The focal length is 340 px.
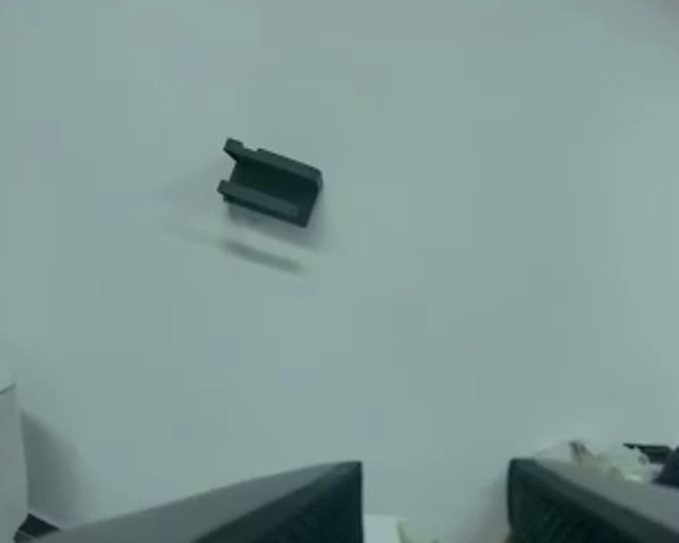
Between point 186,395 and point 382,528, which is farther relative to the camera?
point 186,395

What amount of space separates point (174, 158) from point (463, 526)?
3.615 ft

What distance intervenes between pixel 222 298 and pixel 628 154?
1.045 metres

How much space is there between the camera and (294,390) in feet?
2.290

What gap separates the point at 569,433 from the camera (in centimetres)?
69.7

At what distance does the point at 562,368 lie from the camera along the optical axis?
27.14 inches

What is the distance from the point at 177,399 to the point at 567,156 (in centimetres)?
104.0

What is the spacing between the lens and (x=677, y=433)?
27.31 inches

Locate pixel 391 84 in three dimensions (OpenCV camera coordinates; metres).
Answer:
(0.093, -0.396, 0.668)

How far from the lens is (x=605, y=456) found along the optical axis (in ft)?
2.023

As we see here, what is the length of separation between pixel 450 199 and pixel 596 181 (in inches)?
15.75

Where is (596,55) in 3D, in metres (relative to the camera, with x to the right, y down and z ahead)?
(0.637, -0.606, 0.653)

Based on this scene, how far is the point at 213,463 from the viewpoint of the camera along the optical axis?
0.705 metres

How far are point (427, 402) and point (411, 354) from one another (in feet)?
0.391

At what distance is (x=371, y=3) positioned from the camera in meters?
0.660

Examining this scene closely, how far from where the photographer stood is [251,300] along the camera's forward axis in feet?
2.275

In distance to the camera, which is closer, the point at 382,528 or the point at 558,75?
the point at 382,528

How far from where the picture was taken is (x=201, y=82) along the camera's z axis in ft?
2.206

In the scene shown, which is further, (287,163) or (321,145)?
(321,145)

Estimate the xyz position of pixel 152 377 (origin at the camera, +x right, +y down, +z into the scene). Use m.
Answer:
(-0.406, 0.215, 0.698)

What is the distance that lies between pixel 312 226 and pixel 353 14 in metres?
0.475
